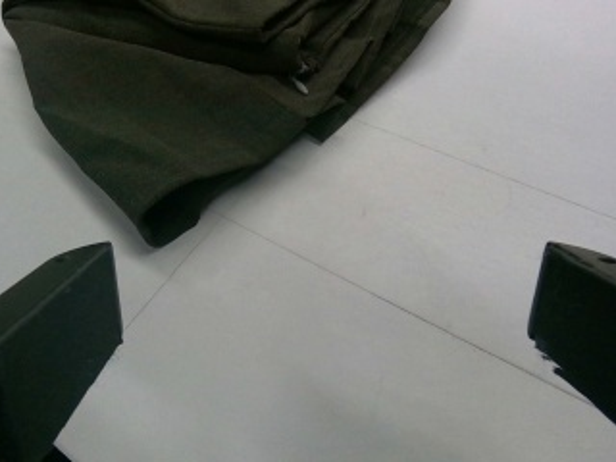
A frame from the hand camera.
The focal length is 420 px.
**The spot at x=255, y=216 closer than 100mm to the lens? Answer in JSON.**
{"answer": false}

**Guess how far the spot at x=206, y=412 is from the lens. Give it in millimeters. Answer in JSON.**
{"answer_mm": 147}

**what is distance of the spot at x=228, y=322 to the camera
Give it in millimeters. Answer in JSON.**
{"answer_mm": 166}

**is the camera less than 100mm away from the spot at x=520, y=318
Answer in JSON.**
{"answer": false}

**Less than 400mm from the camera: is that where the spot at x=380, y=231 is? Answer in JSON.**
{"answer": true}

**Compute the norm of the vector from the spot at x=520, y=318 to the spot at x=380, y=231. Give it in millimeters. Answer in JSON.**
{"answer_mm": 66}

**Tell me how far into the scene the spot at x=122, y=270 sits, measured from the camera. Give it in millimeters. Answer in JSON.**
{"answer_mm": 177}

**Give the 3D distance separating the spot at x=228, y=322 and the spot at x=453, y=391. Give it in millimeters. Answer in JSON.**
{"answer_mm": 88}

